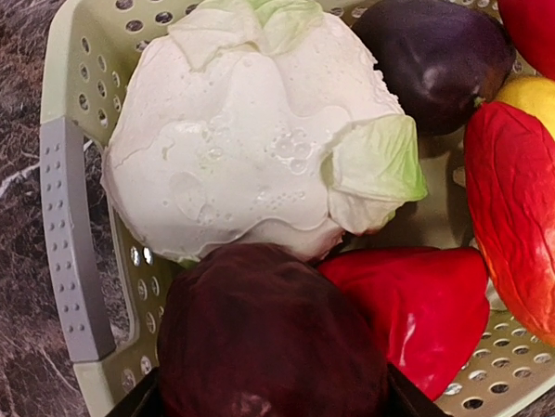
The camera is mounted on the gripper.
**Question:** Point to a cabbage, then give the depth in mm.
**Answer:** (248, 149), 97 millimeters

**Question:** What's the camera's distance to pixel (395, 57)? A rough figure will do.
**Answer:** ~115 millimeters

**Question:** Find the basket and give the pixel.
**Answer:** (71, 270)

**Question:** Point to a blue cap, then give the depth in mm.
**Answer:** I can't spot any blue cap.

